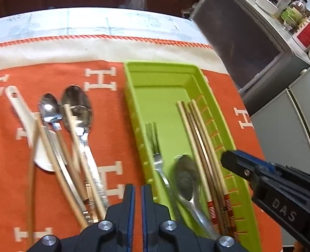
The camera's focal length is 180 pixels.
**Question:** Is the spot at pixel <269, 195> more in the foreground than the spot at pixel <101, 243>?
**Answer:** No

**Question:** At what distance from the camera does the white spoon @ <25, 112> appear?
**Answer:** 18.1 centimeters

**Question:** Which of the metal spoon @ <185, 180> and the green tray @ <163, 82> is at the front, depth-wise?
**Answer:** The metal spoon

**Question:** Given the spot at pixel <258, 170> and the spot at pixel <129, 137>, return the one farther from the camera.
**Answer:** The spot at pixel <129, 137>

